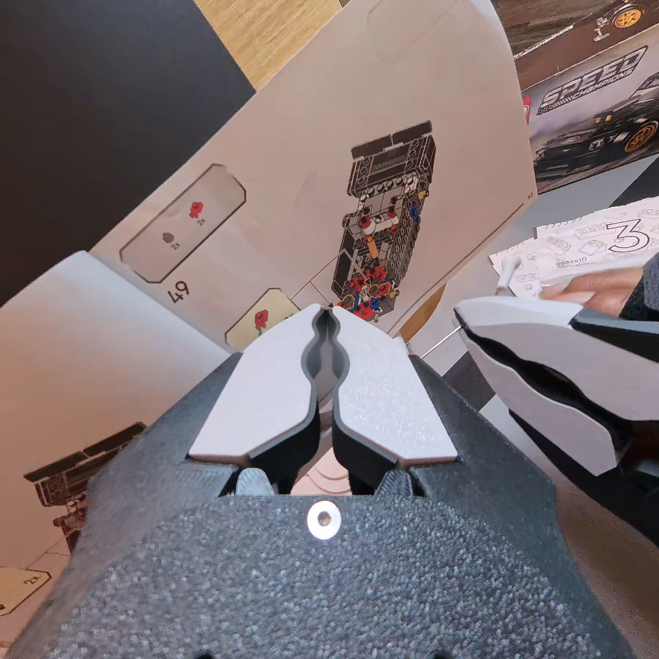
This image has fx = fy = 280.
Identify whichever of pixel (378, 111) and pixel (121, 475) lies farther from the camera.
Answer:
pixel (378, 111)
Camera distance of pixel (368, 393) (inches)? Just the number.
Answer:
3.1
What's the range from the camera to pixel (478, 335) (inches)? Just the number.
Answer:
5.5
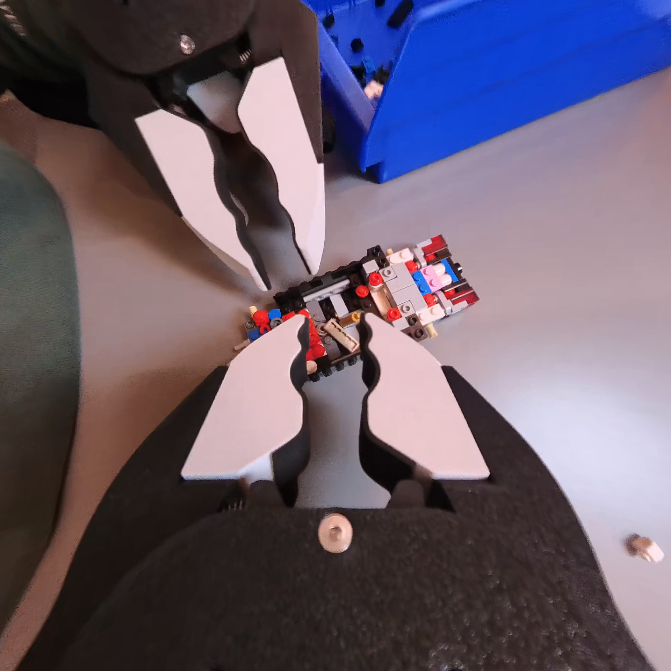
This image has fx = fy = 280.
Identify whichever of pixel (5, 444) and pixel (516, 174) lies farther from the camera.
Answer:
pixel (516, 174)
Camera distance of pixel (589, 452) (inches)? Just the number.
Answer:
6.4
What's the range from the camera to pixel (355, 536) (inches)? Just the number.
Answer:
1.9
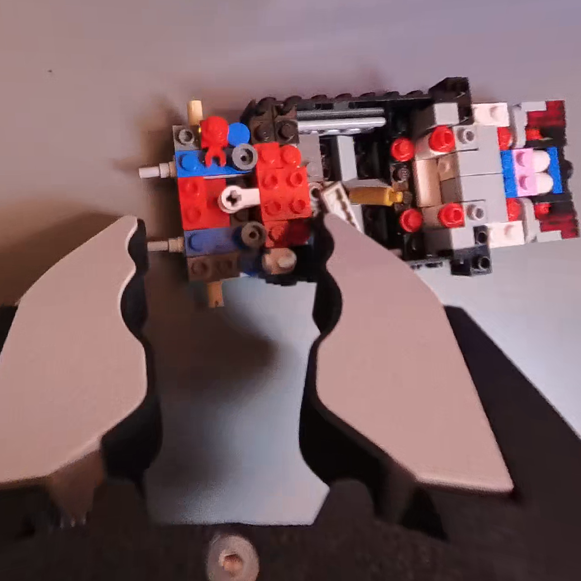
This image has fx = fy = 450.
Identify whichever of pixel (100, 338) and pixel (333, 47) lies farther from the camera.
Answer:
pixel (333, 47)
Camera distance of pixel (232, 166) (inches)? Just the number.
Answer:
5.3
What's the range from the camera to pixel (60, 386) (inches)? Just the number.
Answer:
2.8
